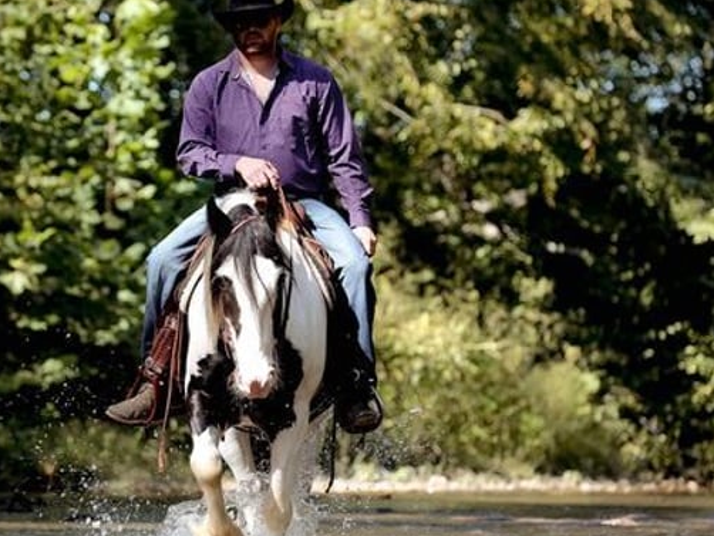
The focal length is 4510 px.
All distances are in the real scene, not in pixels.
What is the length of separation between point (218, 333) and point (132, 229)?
25.7 meters

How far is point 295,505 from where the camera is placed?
22274 millimetres

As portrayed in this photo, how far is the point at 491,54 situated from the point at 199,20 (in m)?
4.62

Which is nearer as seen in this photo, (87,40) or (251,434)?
(251,434)

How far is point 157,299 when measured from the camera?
70.1 feet

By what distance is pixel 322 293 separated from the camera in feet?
67.6

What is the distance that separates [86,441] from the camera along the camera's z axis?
45744 millimetres

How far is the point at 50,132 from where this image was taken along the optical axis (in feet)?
149

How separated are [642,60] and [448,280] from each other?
21.1 feet

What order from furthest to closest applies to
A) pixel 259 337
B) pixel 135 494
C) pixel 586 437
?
pixel 586 437 > pixel 135 494 > pixel 259 337

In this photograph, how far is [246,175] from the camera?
2012 cm

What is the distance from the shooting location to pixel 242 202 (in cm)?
2007

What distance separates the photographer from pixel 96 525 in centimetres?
2857

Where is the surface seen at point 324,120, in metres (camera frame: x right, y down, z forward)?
(-0.15, -0.71, 21.60)

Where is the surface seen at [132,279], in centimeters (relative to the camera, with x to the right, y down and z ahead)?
(-218, 11, 4385)

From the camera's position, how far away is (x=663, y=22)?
44.2m

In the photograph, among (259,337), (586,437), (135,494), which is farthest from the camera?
(586,437)

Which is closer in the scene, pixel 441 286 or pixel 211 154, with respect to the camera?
pixel 211 154

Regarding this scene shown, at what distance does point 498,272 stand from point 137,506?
1591cm

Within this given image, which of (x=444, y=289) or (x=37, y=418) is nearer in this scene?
(x=37, y=418)

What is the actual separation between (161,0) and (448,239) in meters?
4.40

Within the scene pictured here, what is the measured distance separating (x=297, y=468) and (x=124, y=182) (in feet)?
78.6

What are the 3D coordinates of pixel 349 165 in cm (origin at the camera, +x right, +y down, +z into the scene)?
(-4, -49, 2171)
